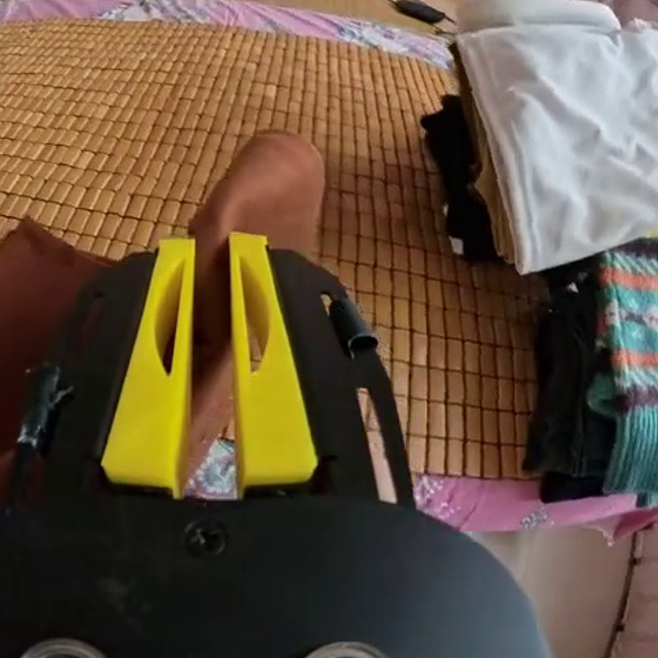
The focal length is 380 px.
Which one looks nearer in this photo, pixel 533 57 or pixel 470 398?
pixel 533 57

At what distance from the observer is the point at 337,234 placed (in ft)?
1.817

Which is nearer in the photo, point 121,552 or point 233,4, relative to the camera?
point 121,552

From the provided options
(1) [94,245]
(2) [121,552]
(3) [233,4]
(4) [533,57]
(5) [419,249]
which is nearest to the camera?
(2) [121,552]

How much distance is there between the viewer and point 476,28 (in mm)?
373

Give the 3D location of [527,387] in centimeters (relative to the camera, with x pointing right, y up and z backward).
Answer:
(28.6, -9.2, -53.6)

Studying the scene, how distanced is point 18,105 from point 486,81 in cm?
82.6

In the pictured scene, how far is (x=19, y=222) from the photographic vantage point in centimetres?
41.3

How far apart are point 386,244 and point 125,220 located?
1.266 feet

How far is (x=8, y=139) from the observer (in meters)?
0.464

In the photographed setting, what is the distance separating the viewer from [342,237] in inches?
21.86

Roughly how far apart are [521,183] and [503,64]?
0.139 meters

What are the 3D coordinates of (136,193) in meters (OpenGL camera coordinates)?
(-0.285, 0.200, -0.500)

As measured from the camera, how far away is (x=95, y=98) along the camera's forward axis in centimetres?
55.1

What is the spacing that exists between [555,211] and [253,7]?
964mm

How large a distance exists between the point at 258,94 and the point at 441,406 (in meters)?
0.630

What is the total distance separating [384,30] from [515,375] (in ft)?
3.085

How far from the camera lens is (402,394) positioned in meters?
0.489

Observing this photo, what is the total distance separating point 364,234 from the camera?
0.565m

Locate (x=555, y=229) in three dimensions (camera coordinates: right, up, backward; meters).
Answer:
(0.252, 0.091, -0.387)

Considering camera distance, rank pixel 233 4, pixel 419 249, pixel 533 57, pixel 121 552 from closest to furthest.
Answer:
pixel 121 552, pixel 533 57, pixel 419 249, pixel 233 4

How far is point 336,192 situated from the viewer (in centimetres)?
58.8

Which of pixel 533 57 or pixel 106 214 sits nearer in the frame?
pixel 533 57
